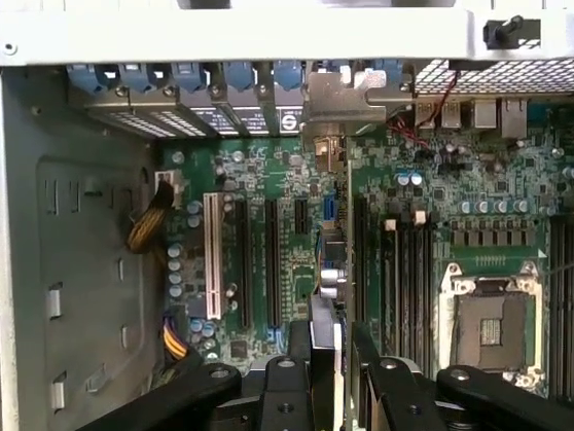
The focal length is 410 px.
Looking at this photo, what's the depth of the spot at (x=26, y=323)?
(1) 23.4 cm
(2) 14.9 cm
2
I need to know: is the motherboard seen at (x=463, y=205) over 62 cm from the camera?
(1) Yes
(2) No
2
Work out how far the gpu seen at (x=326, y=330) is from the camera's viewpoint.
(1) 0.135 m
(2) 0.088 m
1
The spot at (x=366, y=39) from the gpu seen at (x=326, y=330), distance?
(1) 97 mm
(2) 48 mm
1
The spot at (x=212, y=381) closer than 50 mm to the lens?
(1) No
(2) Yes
1
